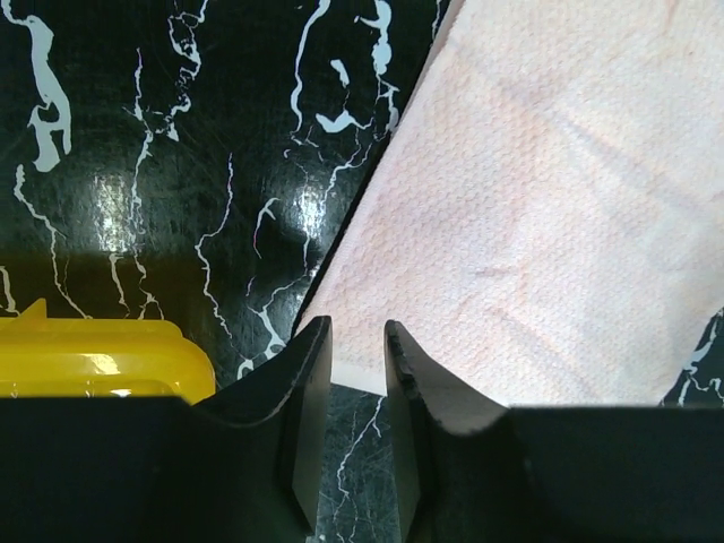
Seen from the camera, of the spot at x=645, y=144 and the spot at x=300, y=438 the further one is the spot at x=645, y=144.
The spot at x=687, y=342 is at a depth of 28.2 centimetres.
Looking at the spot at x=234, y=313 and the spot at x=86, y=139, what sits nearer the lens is the spot at x=86, y=139.
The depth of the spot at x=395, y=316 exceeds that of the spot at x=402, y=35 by 2.9 centimetres.
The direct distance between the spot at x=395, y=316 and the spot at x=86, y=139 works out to 15.0 centimetres.
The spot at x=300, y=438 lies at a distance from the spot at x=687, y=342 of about 29.6 centimetres.
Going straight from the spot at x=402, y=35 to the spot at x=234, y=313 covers 14.3 centimetres.
